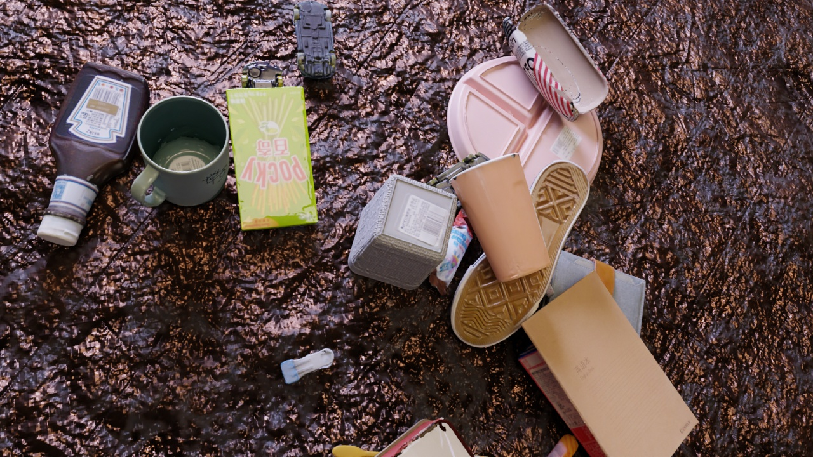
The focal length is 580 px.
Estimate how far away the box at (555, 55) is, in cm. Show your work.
Edges: (522, 15), (590, 110)
Physical span ≈ 15.4 cm
Span in pixels = sqrt((590 - 522)^2 + (110 - 15)^2) = 117 px
Depth = focal length * physical span / span in pixels = 580 * 15.4 / 117 = 76.3 cm
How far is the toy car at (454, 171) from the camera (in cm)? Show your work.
Edges: (481, 152), (448, 192)
Physical span ≈ 6.4 cm
Span in pixels = sqrt((481 - 448)^2 + (192 - 152)^2) = 52 px
Depth = focal length * physical span / span in pixels = 580 * 6.4 / 52 = 71.4 cm
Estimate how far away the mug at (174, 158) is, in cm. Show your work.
Edges: (180, 95), (180, 206)
Physical span ≈ 11.3 cm
Span in pixels = 206 - 95 = 111 px
Depth = focal length * physical span / span in pixels = 580 * 11.3 / 111 = 59.0 cm
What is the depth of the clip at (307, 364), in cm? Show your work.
Edges: (282, 373), (334, 356)
Physical span ≈ 5.8 cm
Span in pixels = sqrt((334 - 282)^2 + (373 - 356)^2) = 55 px
Depth = focal length * physical span / span in pixels = 580 * 5.8 / 55 = 61.2 cm
